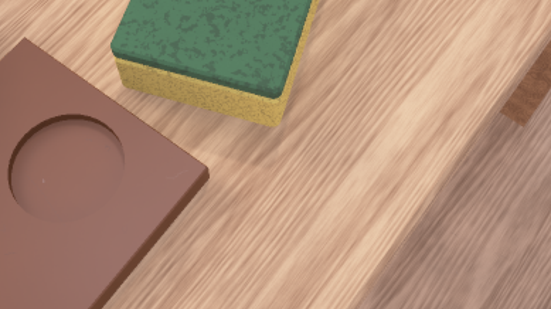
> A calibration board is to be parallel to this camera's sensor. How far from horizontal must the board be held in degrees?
23°
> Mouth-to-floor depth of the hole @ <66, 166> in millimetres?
4 mm
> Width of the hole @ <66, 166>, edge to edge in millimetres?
39 mm
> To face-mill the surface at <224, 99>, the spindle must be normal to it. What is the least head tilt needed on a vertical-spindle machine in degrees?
90°
